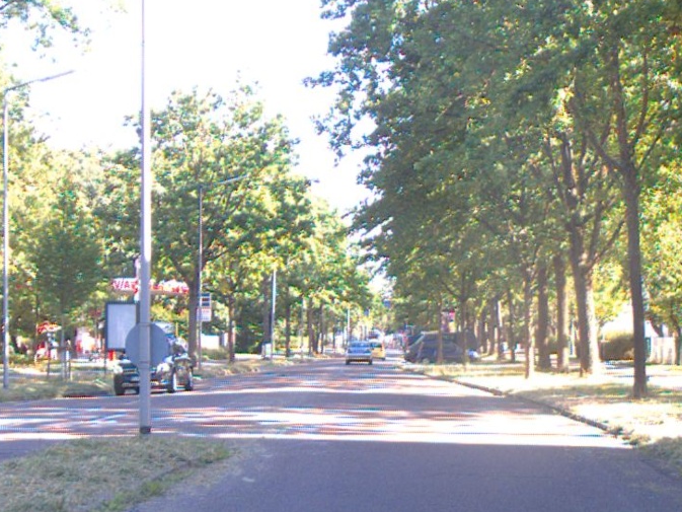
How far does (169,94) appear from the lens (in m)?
79.3

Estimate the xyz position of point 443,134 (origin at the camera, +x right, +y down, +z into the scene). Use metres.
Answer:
(3.46, -3.91, 55.96)

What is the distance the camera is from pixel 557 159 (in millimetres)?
53923

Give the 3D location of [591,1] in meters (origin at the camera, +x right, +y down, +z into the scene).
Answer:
(3.81, -3.69, 25.29)

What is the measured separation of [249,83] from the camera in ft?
261

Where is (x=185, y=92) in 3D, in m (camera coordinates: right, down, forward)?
(-7.35, -7.38, 77.82)

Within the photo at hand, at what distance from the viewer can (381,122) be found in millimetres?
53285

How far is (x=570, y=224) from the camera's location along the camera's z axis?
169 ft

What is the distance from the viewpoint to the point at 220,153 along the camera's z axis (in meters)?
79.5

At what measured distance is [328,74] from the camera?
52.6 metres

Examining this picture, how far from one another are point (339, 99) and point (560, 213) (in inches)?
298

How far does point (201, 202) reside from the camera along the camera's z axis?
3072 inches

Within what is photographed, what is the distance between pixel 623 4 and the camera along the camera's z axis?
93.5 ft
